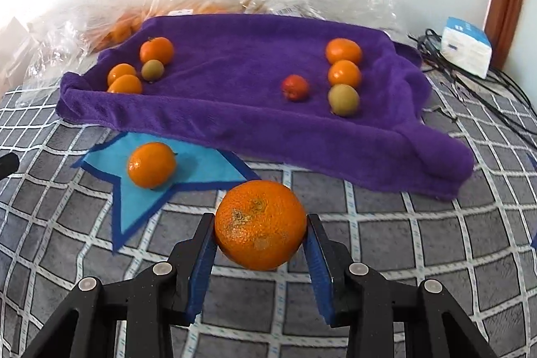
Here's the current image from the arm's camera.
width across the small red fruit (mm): 25
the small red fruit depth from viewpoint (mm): 214
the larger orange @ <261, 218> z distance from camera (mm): 101
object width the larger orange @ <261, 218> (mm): 39
